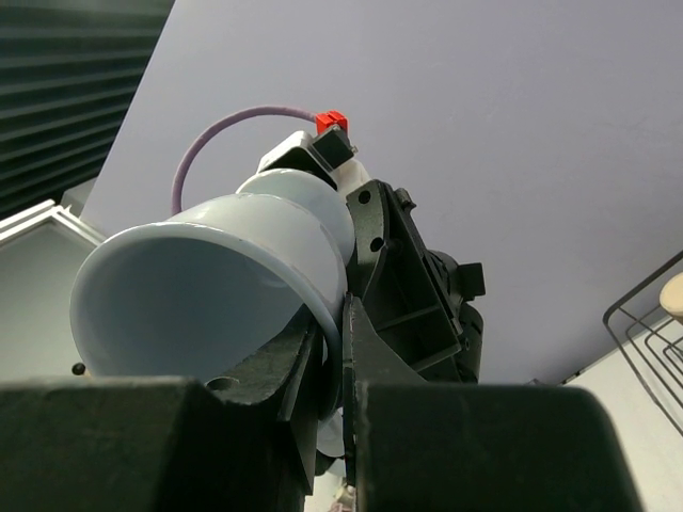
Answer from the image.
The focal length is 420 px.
**what is distance of the surface at (574, 302) to the camera**
27.5 inches.

**Identify whichever of the surface at (462, 111) and the surface at (122, 152) lies farther from the camera.**
The surface at (122, 152).

**Which has the larger depth value, the surface at (450, 184) or the surface at (454, 282)?**
The surface at (450, 184).

**Where along the depth axis is the surface at (588, 194), counting from the camera?**
24.2 inches.

**How far is the surface at (384, 102) from me, looking through this camera?**
23.7 inches.

